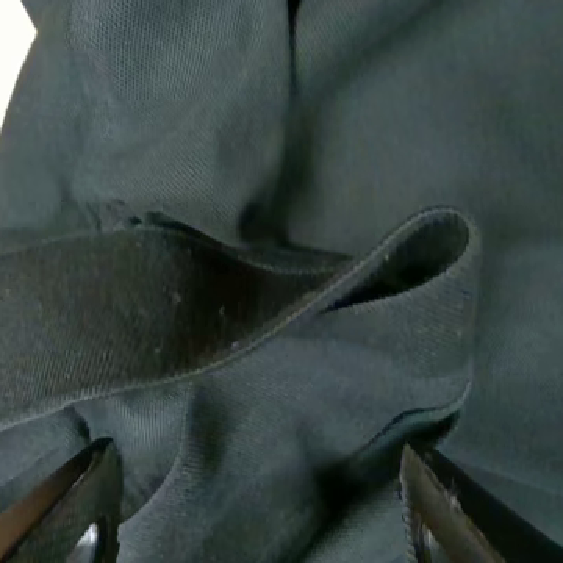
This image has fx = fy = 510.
Robot, how far are your fingertips from the garment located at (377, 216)? [millimeters] 81
